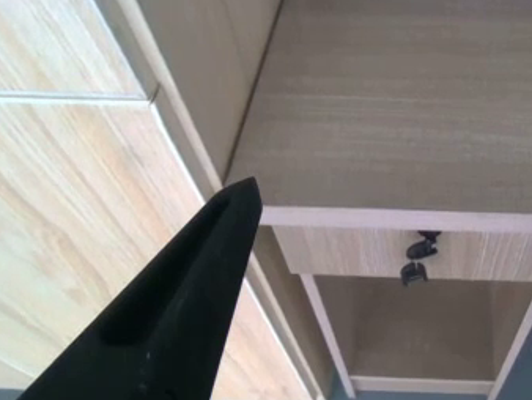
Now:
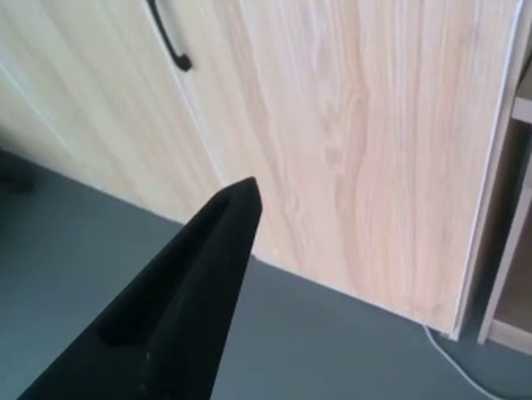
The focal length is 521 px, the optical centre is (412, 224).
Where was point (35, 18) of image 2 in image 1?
out of view
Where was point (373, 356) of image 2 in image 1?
out of view
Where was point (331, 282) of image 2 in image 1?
hidden
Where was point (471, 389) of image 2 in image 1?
out of view
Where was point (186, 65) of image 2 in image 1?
out of view
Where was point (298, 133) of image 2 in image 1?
[18, 283]
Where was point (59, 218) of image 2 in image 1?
out of view
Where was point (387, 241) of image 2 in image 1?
hidden
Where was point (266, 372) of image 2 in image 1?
out of view
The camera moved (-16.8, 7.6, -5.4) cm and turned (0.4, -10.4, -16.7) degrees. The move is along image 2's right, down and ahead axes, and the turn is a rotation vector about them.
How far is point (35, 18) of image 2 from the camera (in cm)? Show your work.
Match in image 1: out of view, so can't triangulate
Estimated depth: about 70.1 cm
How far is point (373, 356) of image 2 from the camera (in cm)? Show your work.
Match in image 1: out of view, so can't triangulate
Estimated depth: about 107.0 cm
